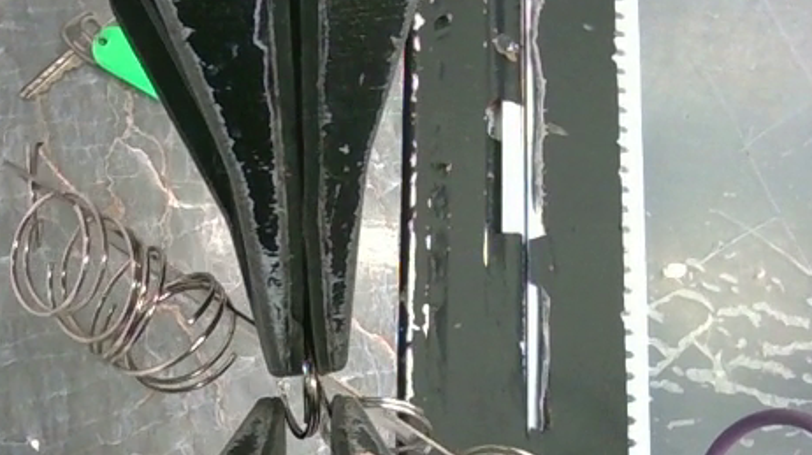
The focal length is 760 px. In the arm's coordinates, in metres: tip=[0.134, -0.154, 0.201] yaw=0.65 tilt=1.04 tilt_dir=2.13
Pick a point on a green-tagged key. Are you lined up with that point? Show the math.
Green-tagged key: at (115, 67)
Spot straight below the gripper: (243, 429)
Error right in the picture: about -0.061 m
Error up in the picture: about 0.166 m
Picture right, in the arm's axes = (cos(yaw), sin(yaw)) = (cos(0.65), sin(0.65)) = (0.796, 0.605)
Picture up, in the arm's axes = (-sin(yaw), cos(yaw)) = (-0.605, 0.796)
Move = error right * picture right + error up * picture up = -0.061 * (0.796, 0.605) + 0.166 * (-0.605, 0.796) = (-0.149, 0.095) m
Goal = tip + move = (0.134, -0.154) + (-0.149, 0.095) = (-0.015, -0.059) m
Length of the move = sqrt((-0.149)^2 + 0.095^2) = 0.177 m
Lined up (within 0.02 m)? 0.177 >= 0.02, so no
